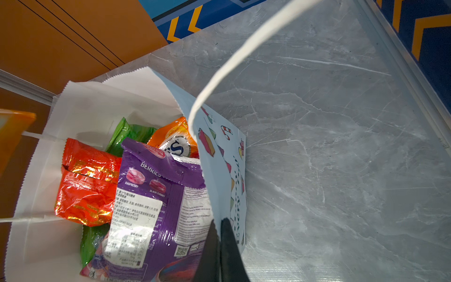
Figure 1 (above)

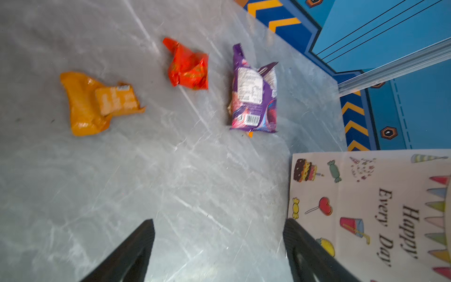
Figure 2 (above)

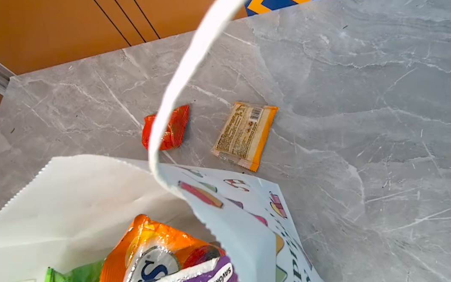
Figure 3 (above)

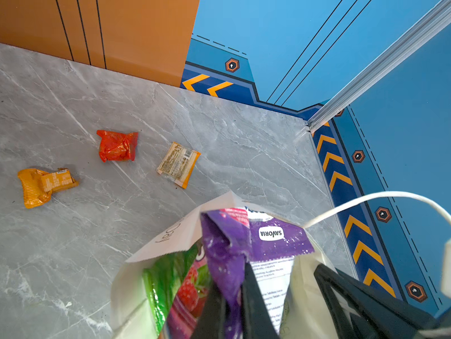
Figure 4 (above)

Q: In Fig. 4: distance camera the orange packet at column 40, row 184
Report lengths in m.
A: 0.364m or so.
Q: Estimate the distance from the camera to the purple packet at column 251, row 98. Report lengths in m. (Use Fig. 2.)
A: The depth is 0.294m.
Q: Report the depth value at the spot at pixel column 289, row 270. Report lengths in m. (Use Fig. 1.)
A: The spot at pixel column 289, row 270 sits about 0.282m away.
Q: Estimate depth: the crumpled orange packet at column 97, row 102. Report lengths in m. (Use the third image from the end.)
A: Around 0.188m.
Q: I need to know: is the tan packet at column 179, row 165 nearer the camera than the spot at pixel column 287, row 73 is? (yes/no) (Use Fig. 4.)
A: yes
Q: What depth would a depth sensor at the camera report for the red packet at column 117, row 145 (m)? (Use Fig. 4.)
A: 0.423m or so.
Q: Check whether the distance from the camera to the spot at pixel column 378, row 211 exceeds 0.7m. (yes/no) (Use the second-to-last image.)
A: no
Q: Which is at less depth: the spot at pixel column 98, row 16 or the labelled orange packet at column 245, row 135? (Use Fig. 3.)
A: The labelled orange packet at column 245, row 135 is the nearer one.
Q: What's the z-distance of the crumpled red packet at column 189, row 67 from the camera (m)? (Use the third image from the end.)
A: That's 0.249m.
